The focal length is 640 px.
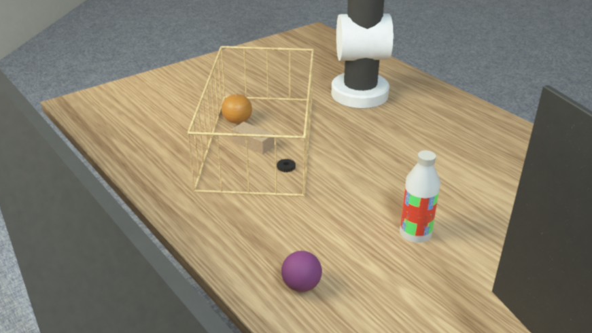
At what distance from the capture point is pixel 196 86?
1.650m

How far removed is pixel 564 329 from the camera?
2.487 ft

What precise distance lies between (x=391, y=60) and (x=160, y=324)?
1.206 m

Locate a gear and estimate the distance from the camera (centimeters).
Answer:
(285, 165), 133.7 centimeters

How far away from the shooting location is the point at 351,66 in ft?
5.043

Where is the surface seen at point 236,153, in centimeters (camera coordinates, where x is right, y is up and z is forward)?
(-12.9, 2.9, 139.1)

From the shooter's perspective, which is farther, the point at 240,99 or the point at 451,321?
the point at 240,99

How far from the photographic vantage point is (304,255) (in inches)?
40.24

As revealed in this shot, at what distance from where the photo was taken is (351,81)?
61.33 inches

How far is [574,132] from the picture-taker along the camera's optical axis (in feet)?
2.213

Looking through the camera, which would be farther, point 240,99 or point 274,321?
point 240,99

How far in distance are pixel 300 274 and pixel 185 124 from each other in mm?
615

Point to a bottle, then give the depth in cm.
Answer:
(420, 199), 109.7 cm

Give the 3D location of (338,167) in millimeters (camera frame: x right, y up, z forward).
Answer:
(90, -2, 1349)

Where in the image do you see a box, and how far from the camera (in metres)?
(253, 142), 1.387 metres

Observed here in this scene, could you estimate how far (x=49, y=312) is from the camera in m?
1.567

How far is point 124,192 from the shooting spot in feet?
4.172

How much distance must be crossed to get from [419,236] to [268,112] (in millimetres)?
554

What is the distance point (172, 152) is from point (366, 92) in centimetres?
49.3

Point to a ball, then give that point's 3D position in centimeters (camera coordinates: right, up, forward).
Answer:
(301, 271), at (0.9, -16.5, 100.7)

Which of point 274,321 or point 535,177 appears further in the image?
point 274,321
